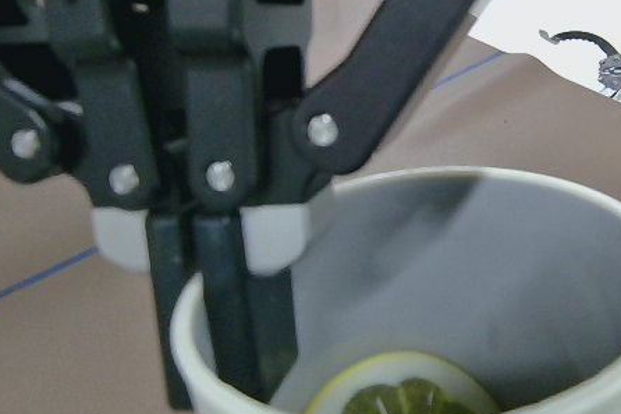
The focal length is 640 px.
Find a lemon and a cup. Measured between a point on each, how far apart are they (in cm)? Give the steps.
Lemon: pixel (398, 389), depth ≈ 13.8 cm
Cup: pixel (522, 278), depth ≈ 14.6 cm
Offset in the image plane ≈ 3.6 cm
Depth offset = 14.6 - 13.8 = 0.8 cm
Total distance = √(offset in the image plane² + depth offset²) = √(3.6² + 0.8²) = 3.7 cm
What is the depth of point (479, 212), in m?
0.152
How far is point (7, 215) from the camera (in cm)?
67.0
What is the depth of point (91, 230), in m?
0.634
